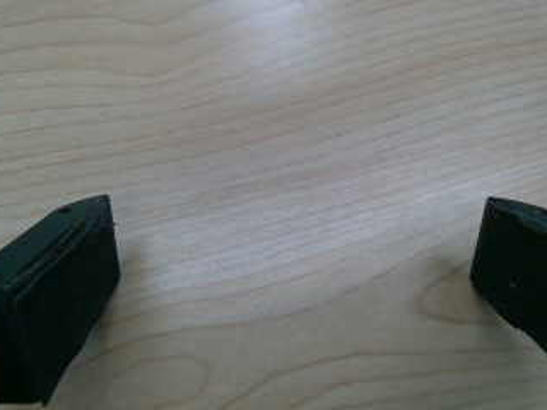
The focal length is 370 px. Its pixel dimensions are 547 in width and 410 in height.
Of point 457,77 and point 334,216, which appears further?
point 457,77

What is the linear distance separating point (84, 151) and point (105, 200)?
3.8 centimetres

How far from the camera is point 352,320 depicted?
94 mm

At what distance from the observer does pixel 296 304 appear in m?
0.095

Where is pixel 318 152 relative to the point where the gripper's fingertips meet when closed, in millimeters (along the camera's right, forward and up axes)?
(9, 2, 18)

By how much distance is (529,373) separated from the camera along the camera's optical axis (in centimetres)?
9.0

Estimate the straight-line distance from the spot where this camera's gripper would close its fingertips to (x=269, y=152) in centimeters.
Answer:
1.9

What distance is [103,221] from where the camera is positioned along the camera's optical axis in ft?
0.257

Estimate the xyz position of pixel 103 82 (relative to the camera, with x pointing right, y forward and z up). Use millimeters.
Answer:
(-58, 122, 41)

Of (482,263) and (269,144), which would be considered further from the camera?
(269,144)

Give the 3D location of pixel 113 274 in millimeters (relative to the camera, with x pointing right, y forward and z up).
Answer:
(-40, 90, -17)

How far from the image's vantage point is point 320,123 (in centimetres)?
11.8

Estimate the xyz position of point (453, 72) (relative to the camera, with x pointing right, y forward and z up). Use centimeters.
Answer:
(6.1, 12.8, 4.5)

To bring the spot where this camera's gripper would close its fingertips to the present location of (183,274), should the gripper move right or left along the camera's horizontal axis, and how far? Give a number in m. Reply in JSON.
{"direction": "left", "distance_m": 0.028}

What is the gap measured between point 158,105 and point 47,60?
46 mm

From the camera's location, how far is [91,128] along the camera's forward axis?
11.5 centimetres

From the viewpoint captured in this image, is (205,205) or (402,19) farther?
(402,19)

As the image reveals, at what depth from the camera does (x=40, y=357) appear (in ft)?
0.195

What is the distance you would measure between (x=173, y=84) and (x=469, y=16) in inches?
4.39

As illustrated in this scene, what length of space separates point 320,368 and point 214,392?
1.01 inches

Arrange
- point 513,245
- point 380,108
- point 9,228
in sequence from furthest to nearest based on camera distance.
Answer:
point 380,108 → point 9,228 → point 513,245

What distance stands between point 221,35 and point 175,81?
2.6 centimetres

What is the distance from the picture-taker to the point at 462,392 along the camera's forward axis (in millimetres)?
88

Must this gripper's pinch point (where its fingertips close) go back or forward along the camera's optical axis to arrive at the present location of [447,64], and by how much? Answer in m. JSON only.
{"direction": "forward", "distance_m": 0.018}

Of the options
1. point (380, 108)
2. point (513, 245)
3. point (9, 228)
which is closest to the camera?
point (513, 245)

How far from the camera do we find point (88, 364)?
0.087m

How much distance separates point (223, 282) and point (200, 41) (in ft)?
0.285
